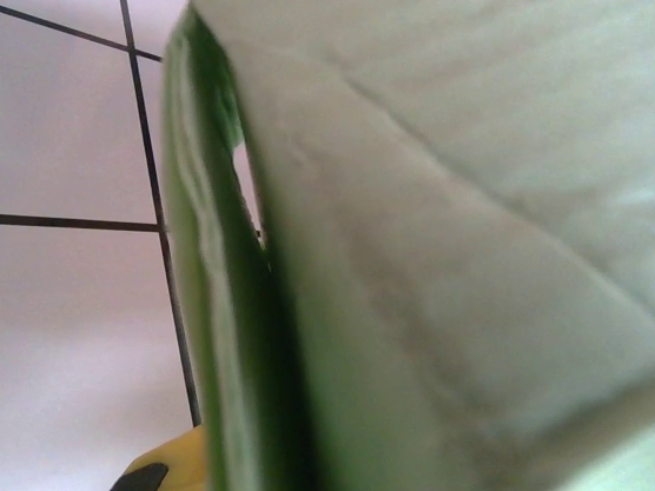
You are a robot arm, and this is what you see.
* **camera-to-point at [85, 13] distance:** 22.1 cm.
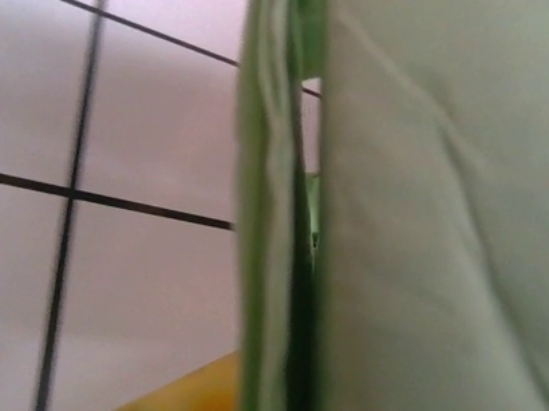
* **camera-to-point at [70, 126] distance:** 20.1 cm.
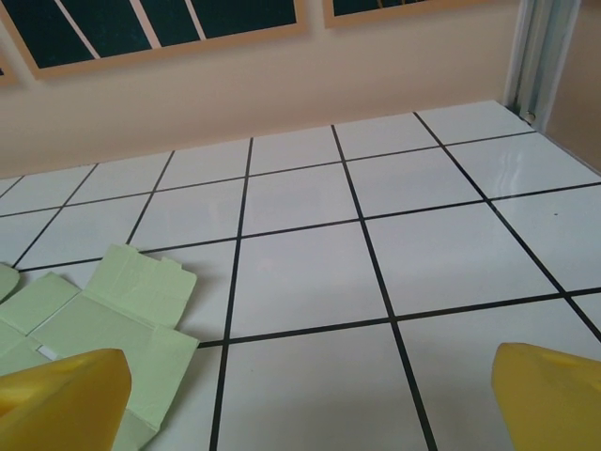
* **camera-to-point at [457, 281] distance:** 23.3 cm.
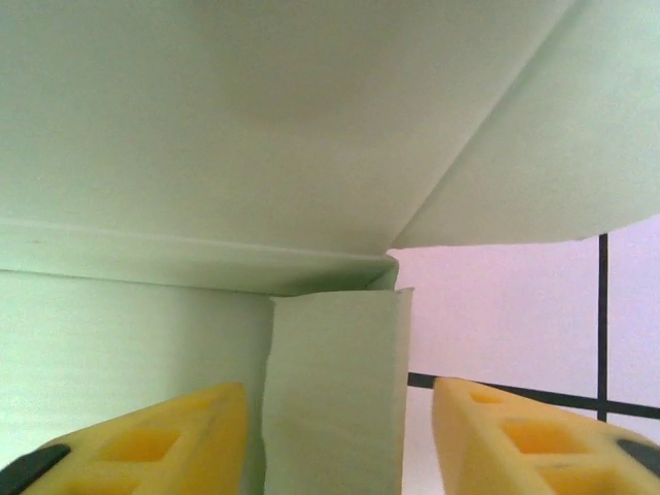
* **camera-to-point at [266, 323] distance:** 11.5 cm.
